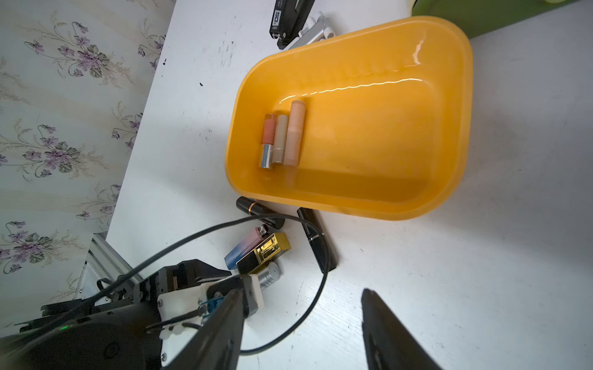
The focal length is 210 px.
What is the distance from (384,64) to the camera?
0.735 feet

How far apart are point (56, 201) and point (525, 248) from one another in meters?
0.84

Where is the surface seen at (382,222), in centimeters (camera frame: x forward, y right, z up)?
(22.2, 9.0, -3.9)

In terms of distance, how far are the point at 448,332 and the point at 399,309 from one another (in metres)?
0.04

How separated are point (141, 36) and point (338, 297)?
0.77 m

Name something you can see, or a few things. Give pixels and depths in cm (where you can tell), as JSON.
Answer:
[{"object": "storage box", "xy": [384, 145], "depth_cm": 23.2}, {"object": "gold band", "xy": [253, 208]}]

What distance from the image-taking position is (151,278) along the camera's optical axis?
8.02 inches

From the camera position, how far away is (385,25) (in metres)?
0.19

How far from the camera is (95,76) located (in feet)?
1.69

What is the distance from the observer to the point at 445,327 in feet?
0.60

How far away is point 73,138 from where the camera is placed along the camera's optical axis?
505 mm

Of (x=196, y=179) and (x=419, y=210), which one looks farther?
(x=196, y=179)

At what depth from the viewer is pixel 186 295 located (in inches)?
7.25

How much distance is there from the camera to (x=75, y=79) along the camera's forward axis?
1.604 ft

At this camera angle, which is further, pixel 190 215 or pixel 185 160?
pixel 185 160

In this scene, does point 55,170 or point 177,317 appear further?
point 55,170

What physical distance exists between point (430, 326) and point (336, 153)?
7.32 inches

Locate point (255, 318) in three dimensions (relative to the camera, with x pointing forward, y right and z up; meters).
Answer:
(0.278, -0.058, -0.168)
